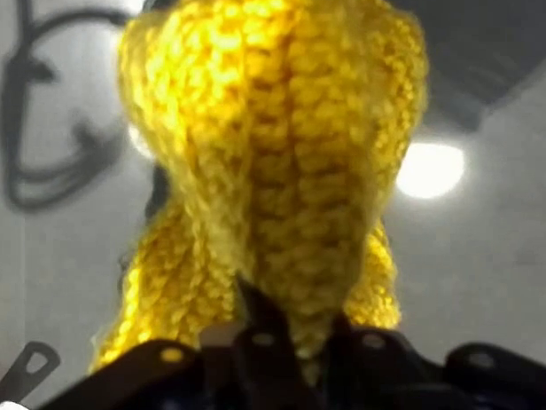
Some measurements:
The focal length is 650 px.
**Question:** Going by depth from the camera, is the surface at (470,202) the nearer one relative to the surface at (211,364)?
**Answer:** no

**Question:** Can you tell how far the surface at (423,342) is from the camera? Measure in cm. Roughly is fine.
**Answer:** around 35 centimeters

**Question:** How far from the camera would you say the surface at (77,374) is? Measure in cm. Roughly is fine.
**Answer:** around 34 centimeters

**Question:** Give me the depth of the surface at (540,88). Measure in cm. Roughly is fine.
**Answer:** around 31 centimeters

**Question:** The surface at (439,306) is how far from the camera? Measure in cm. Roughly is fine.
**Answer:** around 34 centimeters

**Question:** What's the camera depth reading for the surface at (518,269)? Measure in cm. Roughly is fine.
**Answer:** around 34 centimeters

